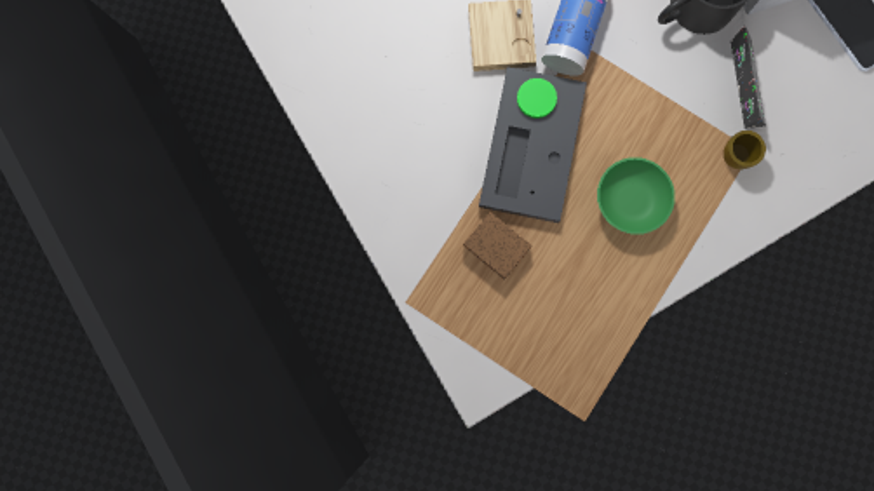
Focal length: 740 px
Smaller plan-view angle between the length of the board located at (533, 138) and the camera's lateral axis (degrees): 78
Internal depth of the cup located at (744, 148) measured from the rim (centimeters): 3.5
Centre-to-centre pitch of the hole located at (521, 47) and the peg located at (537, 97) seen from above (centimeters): 7.2
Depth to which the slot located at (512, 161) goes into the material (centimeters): 1.4
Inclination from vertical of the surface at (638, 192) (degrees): 89
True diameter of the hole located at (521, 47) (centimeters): 2.4
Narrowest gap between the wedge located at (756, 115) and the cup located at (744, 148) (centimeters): 1.4
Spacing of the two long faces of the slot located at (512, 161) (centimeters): 2.8
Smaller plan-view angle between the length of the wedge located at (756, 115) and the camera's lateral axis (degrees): 84
